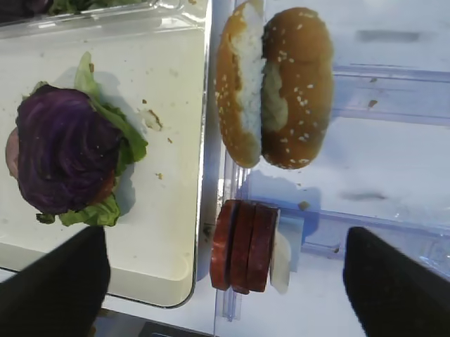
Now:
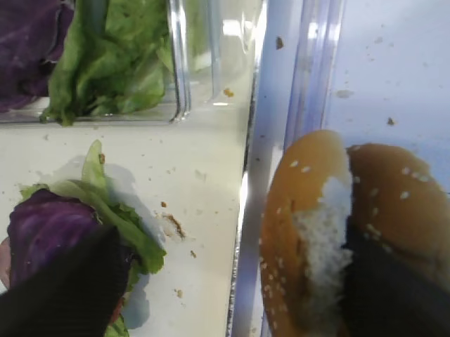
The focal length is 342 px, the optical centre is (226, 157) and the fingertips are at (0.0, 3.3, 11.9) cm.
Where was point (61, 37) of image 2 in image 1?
out of view
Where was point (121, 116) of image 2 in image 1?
[112, 8]
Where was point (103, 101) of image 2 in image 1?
[95, 0]
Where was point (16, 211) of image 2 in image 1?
[23, 103]
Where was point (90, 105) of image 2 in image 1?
[86, 2]
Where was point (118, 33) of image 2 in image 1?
out of view
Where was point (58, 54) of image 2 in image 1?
out of view
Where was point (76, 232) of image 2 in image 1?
[75, 115]
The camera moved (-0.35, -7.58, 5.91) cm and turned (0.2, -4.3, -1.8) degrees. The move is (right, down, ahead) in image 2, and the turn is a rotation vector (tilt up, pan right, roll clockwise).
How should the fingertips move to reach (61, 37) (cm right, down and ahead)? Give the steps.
Match in image 1: out of view, so can't triangulate
Depth by eye ≈ 18.3 cm
Right of the camera = (x - centre x) * depth / focal length = (61 - 226) * 18.3 / 342 = -8.8 cm
Down from the camera = (y - centre y) * depth / focal length = (37 - 157) * 18.3 / 342 = -6.4 cm
From the fingertips = (right, down, depth) - fingertips = (-8.8, -6.4, 18.3) - (0.0, 3.3, 11.9) = (-8.8, -9.7, 6.4) cm
Between the fingers? no
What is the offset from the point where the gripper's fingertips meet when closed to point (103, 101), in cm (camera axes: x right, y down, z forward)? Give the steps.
Match in image 1: (95, 0)
Lens distortion: small
With the camera's turn undone = (95, 0) rotated by (-0.2, 4.3, 1.8) degrees = (129, 2)
Disparity in y = 2 - 101 = -99 px
Pixels from centre = 2 - 157 = -155 px
Depth = (focal length * move down - pixels from centre * move ahead) / disparity = (342 * (-7.58) - (-155) * 5.91) / (-99) = (-2592.36 - (-916.05)) / (-99) = -1676.31 / (-99) = 16.9 cm
Right of the camera = (x - centre x) * depth / focal length = (103 - 226) * 16.9 / 342 = -6.1 cm
Down from the camera = (y - centre y) * depth / focal length = (101 - 157) * 16.9 / 342 = -2.8 cm
From the fingertips = (right, down, depth) - fingertips = (-6.1, -2.8, 16.9) - (0.0, 3.3, 11.9) = (-6.1, -6.1, 5.0) cm
Between the fingers? no
